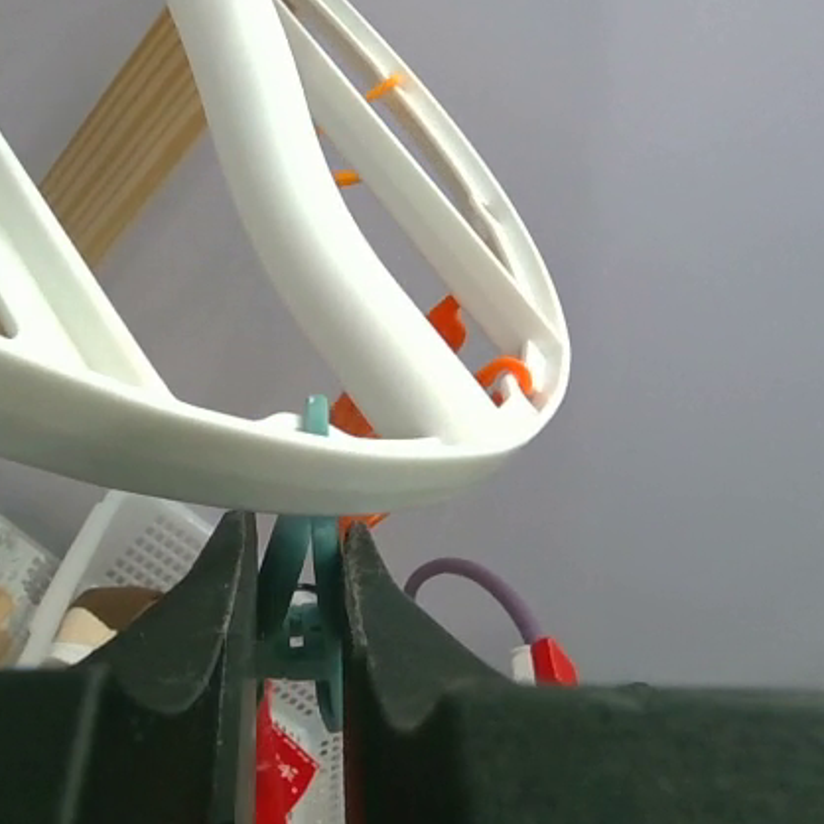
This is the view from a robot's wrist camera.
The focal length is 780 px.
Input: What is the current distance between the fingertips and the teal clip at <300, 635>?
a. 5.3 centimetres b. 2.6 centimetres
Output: b.
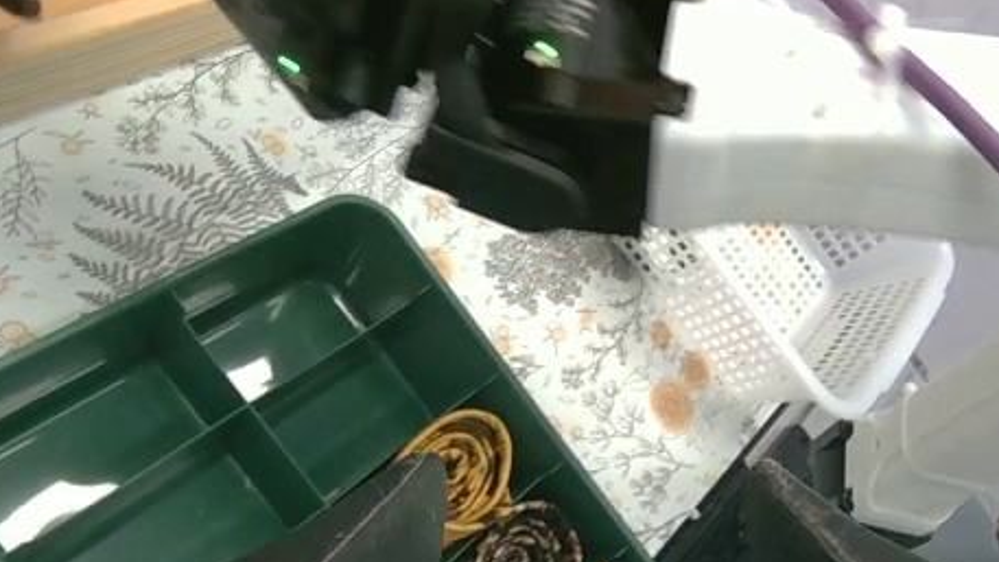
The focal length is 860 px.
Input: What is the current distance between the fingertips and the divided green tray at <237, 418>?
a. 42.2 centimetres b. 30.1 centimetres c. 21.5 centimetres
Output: b.
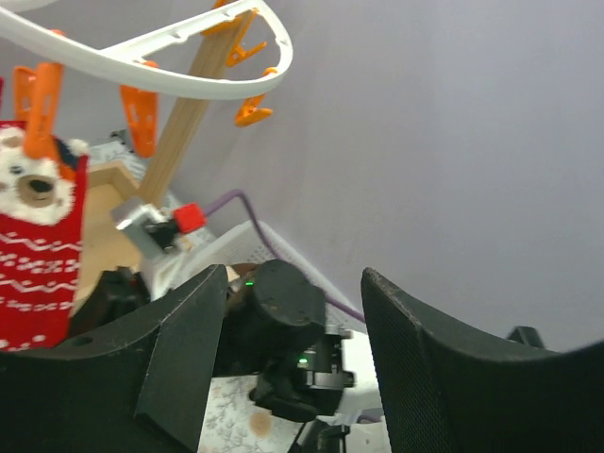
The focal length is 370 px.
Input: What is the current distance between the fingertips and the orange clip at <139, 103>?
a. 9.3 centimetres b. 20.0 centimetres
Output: b.
